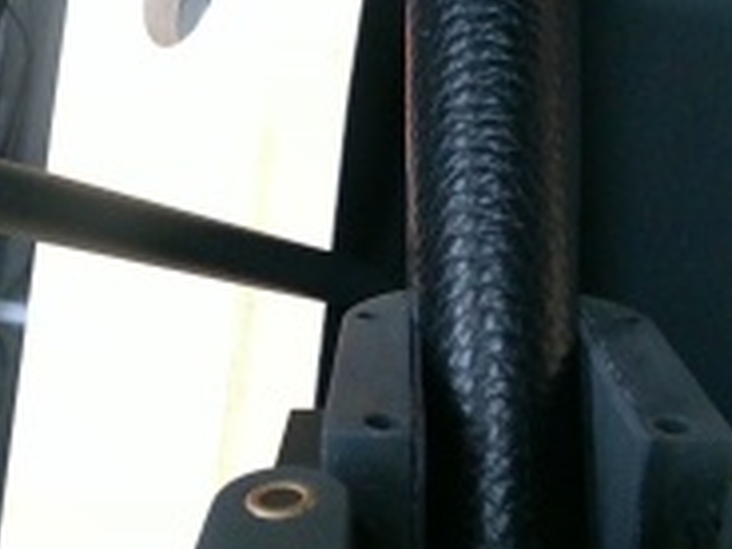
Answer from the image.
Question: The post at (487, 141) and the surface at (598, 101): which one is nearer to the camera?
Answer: the post at (487, 141)

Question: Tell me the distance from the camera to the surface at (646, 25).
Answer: approx. 202 mm

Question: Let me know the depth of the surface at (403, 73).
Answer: approx. 227 mm

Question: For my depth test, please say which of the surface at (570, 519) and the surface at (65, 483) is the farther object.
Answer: the surface at (65, 483)

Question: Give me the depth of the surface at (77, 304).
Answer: approx. 357 mm

